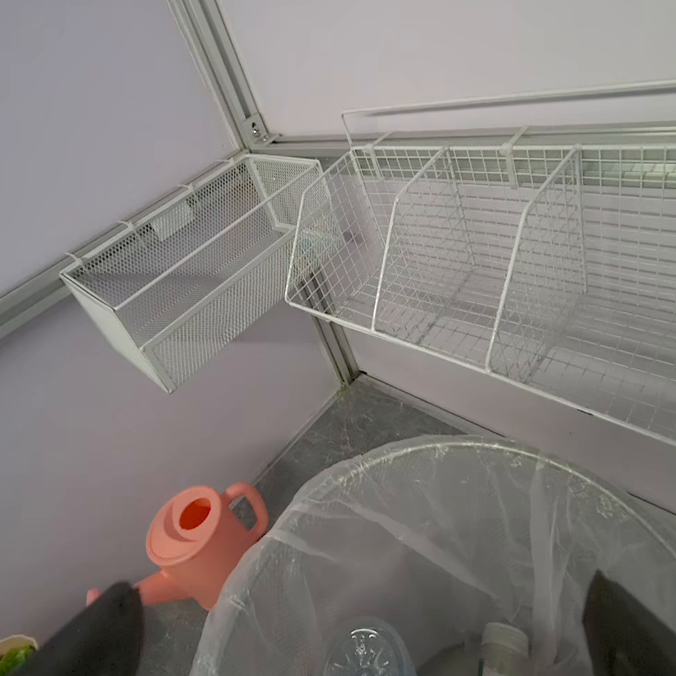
<question>Given the wrist camera frame, should the end effector be moved up or down to point directly at the white cap at <505, 636>?</question>
<answer>down</answer>
<question>Which way is the bin at <409, 445> from the fingertips, left or right, and how far? Round it.</question>
<answer>right: 3 centimeters</answer>
<question>How far sideways must you move the gripper to be aligned with the white cap at <505, 636>? Round it.</question>
<answer>right: 11 centimeters</answer>
<question>The white cap at <505, 636> — how far ahead of the fingertips along the approach axis? Round it.</question>
<answer>approximately 17 centimeters</answer>
